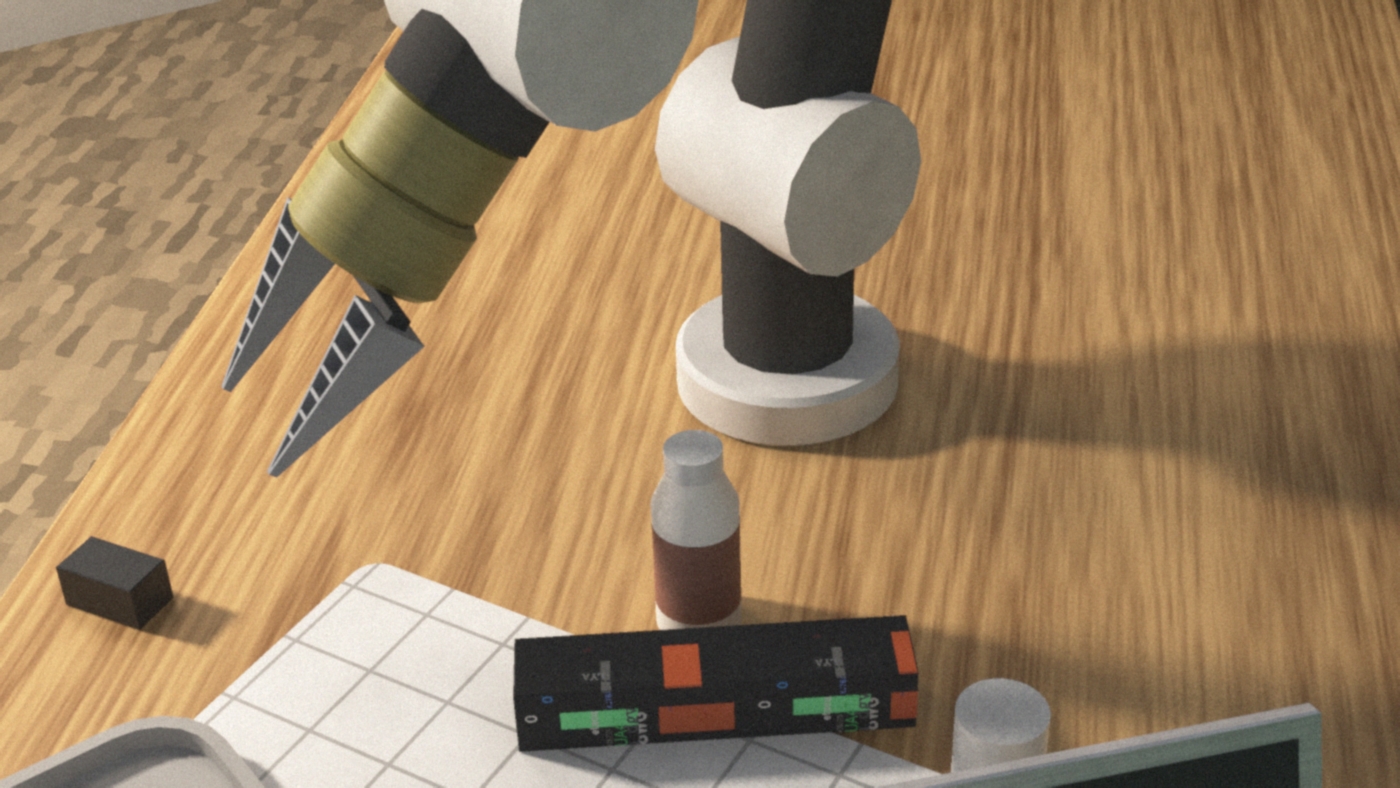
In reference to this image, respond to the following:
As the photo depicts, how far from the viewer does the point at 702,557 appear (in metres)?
1.01

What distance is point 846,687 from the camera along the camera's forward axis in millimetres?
965

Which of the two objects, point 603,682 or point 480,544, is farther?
point 480,544

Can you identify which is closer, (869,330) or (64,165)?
(869,330)

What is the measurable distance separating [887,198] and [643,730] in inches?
13.47

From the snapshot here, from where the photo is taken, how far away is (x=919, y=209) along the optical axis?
1406mm

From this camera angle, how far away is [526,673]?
0.97 meters

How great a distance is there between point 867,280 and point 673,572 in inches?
14.88

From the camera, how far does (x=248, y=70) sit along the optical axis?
136.41 inches

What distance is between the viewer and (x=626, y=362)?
1.26 meters

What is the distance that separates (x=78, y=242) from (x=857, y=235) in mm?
2135

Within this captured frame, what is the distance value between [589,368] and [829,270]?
201mm

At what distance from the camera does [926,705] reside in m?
1.00

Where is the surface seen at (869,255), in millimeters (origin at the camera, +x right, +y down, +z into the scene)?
(97, -79, 1139)

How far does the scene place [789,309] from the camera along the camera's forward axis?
115.5 cm

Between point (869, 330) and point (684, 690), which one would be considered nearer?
point (684, 690)

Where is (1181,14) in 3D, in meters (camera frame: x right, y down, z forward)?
(0.401, -0.316, 1.660)
